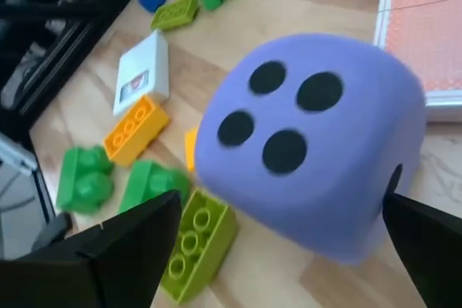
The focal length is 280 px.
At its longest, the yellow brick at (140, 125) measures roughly 66 mm.
